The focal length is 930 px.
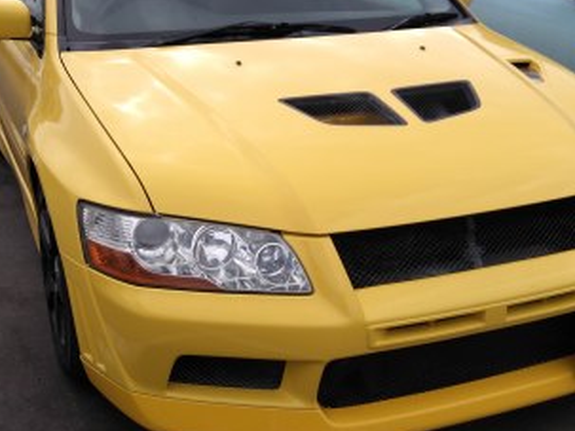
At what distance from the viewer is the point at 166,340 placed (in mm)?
2291

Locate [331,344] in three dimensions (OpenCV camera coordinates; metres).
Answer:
(0.11, 0.31, 2.24)

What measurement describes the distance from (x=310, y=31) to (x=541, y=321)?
137cm

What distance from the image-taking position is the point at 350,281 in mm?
2280

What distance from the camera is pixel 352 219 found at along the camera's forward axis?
7.58 ft

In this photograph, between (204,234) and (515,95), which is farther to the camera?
(515,95)

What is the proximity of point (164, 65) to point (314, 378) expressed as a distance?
1.20 metres

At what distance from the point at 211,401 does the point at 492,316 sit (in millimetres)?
745

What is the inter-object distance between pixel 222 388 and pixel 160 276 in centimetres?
33

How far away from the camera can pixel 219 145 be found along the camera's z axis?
8.26 ft

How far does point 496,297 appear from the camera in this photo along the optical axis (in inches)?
92.2

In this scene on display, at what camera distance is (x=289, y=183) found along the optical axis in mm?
2378

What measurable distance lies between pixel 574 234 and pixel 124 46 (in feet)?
5.23

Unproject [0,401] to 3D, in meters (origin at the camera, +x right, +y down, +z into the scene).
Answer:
(-0.92, 0.59, 2.99)

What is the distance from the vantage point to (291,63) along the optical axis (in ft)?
9.82

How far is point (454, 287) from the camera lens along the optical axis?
7.65 feet

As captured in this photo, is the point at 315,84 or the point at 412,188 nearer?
the point at 412,188

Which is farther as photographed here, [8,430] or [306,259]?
[8,430]

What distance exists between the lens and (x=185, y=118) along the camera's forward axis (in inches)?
104

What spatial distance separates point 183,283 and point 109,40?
3.92ft

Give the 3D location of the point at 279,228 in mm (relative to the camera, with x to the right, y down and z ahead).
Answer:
(-19, 33, 2302)
